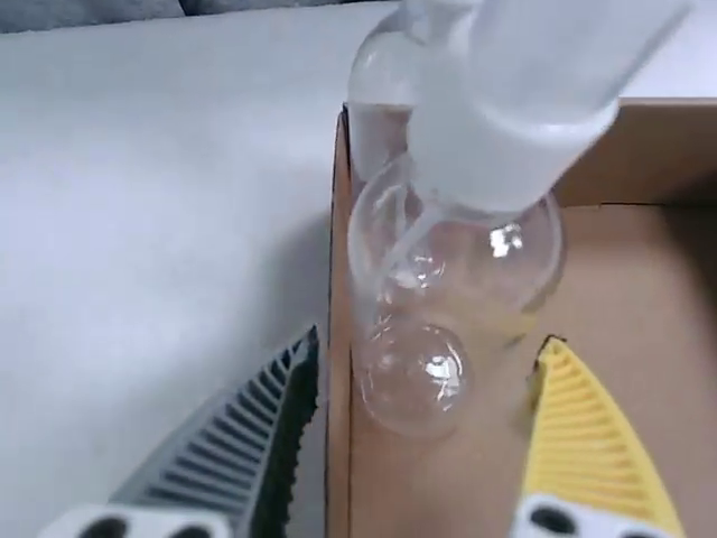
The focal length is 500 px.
Give me the depth of point column 571, row 471. Roughly is fine.
Answer:
92 millimeters
Give me the depth of point column 678, row 182. Roughly is fine.
Answer:
210 millimeters
Give me the depth of point column 448, row 393. Roughly is fine.
Answer:
178 millimeters
Give me the depth of point column 50, row 392. Roughly is fine.
Answer:
177 millimeters
Give me the depth of point column 508, row 371. Roughly is fine.
Answer:
184 millimeters
